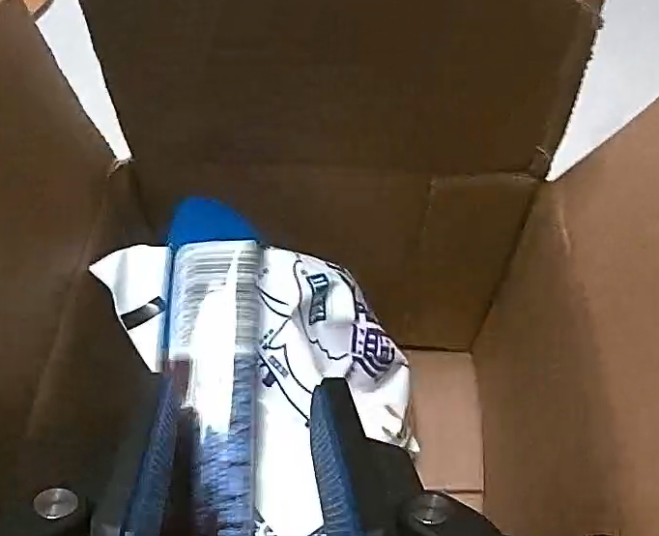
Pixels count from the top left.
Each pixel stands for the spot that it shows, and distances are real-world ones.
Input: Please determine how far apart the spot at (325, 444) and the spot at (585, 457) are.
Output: 8.5 centimeters
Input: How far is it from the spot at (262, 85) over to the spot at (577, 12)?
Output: 8.4 centimeters
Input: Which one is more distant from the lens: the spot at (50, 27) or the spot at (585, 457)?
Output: the spot at (50, 27)
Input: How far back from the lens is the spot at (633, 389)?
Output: 13.3 centimeters
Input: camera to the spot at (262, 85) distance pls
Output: 14.9 centimeters
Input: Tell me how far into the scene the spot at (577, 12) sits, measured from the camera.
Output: 12.6 centimeters
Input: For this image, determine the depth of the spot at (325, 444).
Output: 10.4 centimeters
